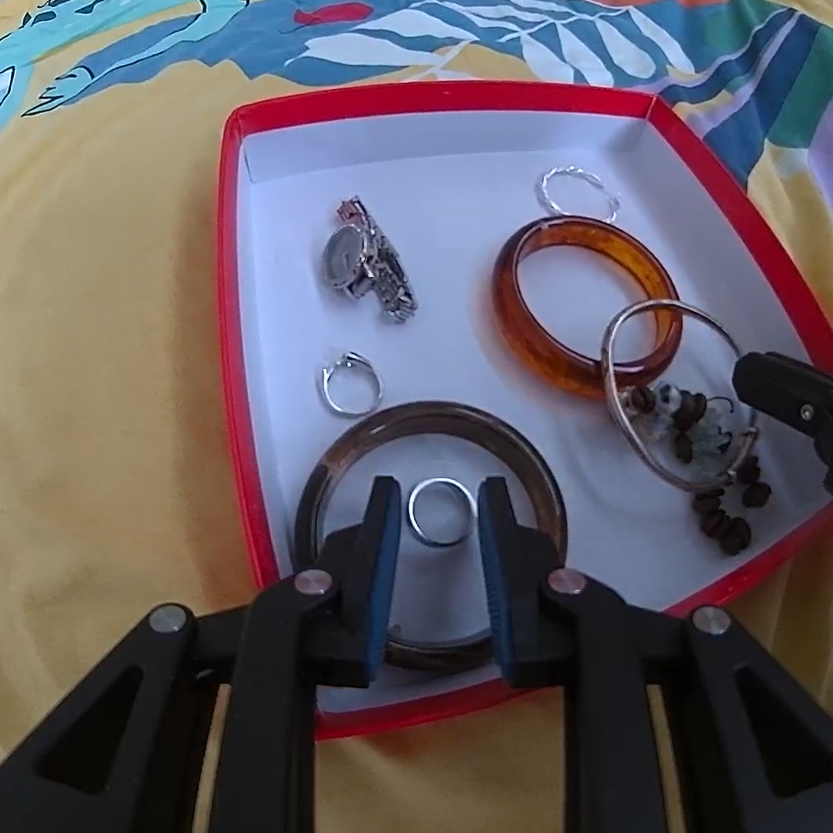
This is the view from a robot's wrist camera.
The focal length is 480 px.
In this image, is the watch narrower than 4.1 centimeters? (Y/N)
Y

